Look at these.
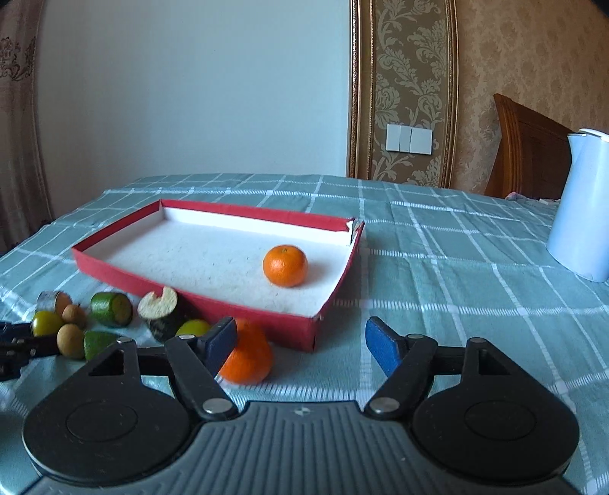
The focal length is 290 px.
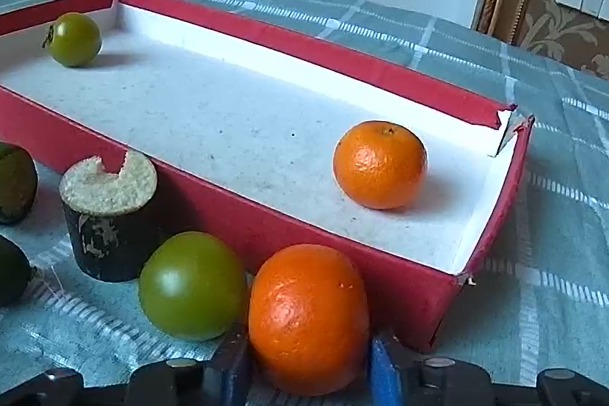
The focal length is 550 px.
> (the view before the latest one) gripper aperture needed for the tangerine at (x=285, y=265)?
1.7 inches
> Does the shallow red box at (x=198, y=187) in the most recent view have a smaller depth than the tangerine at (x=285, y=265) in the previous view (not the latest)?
yes
